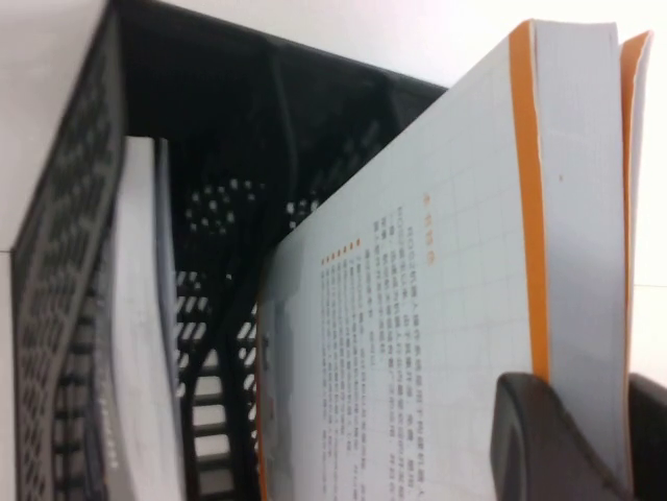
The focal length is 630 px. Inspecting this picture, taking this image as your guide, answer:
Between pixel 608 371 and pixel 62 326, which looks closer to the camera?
pixel 608 371

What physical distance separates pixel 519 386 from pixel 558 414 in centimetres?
1.0

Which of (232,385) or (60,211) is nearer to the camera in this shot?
(60,211)

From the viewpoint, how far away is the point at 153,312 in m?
0.224

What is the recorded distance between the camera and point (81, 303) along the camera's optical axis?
0.919 feet

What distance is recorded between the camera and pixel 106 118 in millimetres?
254

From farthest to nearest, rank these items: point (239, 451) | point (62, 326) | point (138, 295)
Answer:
1. point (239, 451)
2. point (62, 326)
3. point (138, 295)

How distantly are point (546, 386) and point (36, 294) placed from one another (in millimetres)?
356

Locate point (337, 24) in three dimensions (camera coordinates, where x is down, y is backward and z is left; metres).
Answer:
(-0.146, -0.393, -0.005)

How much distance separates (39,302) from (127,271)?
0.189 meters

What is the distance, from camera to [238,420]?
49.3 centimetres

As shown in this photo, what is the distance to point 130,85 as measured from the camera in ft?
1.067

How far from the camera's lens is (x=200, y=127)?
0.374 m

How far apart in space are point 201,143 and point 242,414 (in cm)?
22.0

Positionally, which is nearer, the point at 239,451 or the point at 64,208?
the point at 64,208

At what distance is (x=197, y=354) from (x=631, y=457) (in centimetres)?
41.9

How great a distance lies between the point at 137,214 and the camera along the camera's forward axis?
0.230m

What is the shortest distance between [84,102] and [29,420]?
0.689 ft

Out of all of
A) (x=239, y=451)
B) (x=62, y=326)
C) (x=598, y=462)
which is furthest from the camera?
(x=239, y=451)

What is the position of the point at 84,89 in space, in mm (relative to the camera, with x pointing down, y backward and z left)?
(-79, -295, 114)

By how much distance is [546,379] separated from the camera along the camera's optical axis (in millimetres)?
112

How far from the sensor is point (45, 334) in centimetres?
35.8

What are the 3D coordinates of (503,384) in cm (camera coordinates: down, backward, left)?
(2.1, -10.8, -3.0)
